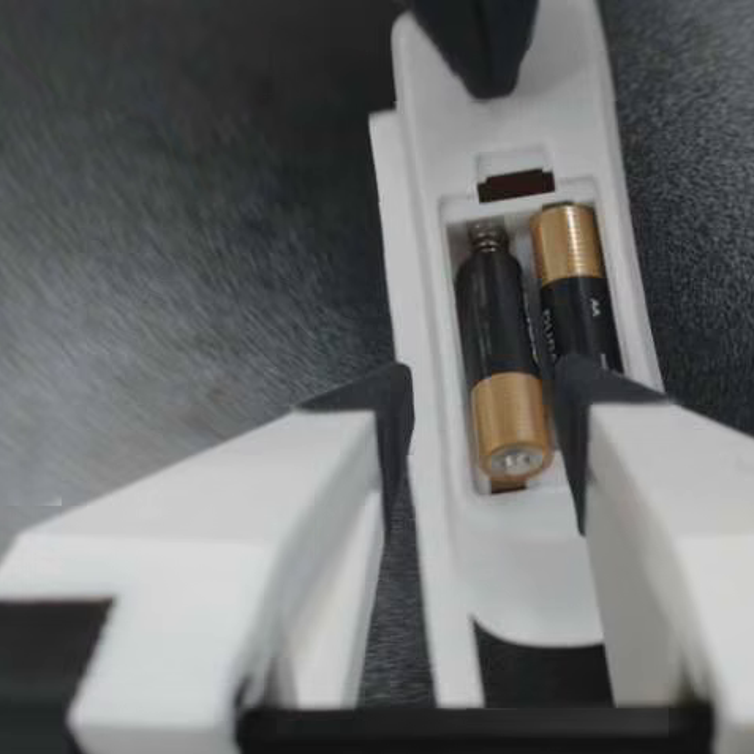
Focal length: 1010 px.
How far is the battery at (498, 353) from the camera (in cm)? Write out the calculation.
True size ≈ 1.4 cm
Edge pixels: (464, 359), (533, 348)
Size in pixels = sqrt((533 - 464)^2 + (359 - 348)^2) = 70 px
Distance from the camera = focal length * true size / size in pixels = 1010 * 1.4 / 70 = 20.2 cm
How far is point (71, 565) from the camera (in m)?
0.07
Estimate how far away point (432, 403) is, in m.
0.22
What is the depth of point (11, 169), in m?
0.25
